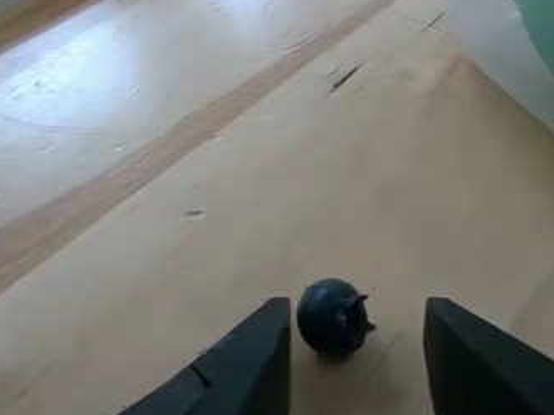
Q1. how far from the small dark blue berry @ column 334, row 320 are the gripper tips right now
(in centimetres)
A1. Roughly 0.7 cm.

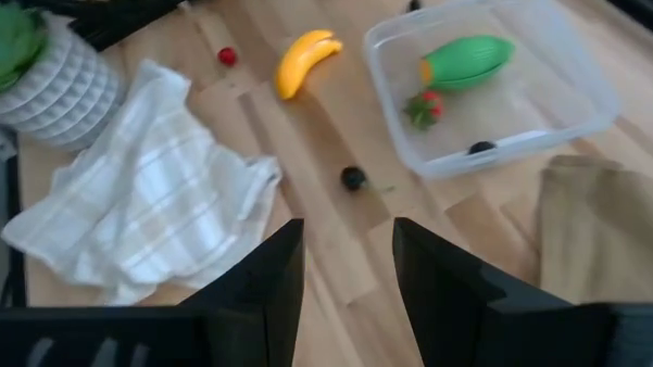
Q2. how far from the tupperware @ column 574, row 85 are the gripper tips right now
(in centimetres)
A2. Roughly 35.7 cm.

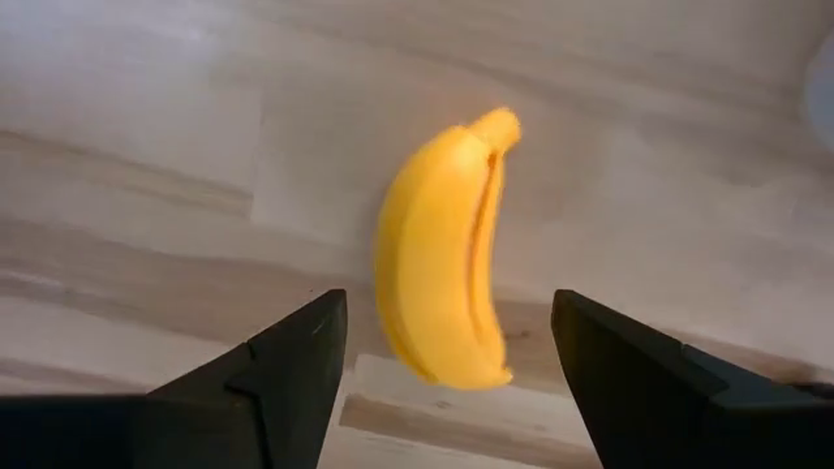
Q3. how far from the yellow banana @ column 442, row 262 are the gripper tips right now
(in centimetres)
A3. Roughly 1.4 cm.

